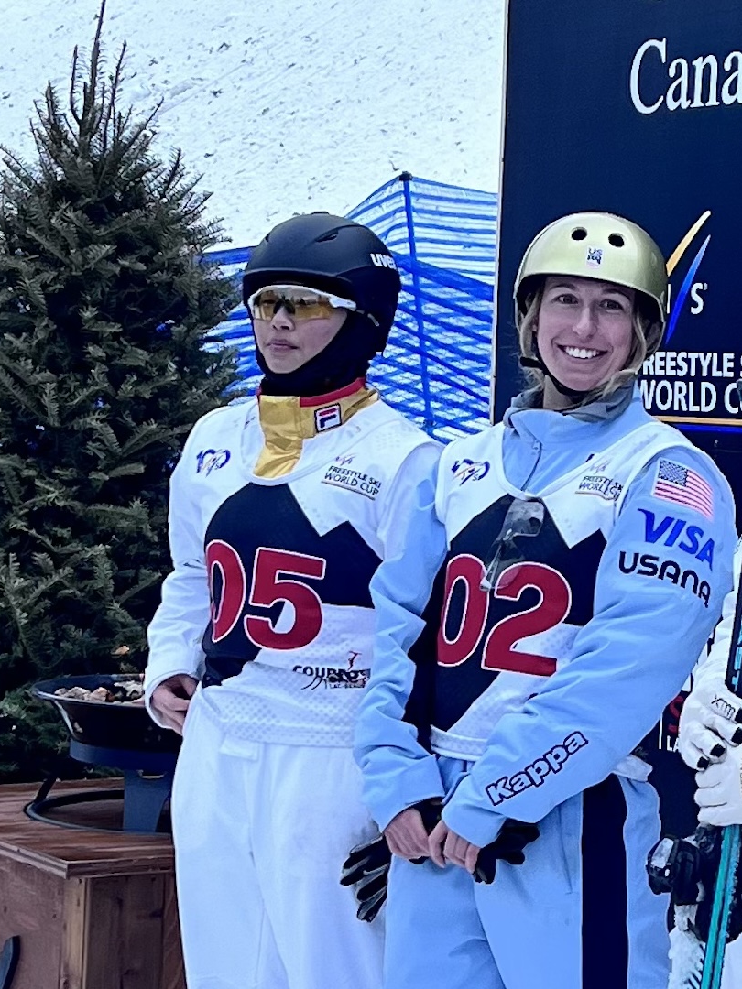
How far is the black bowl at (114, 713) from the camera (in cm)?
466.0
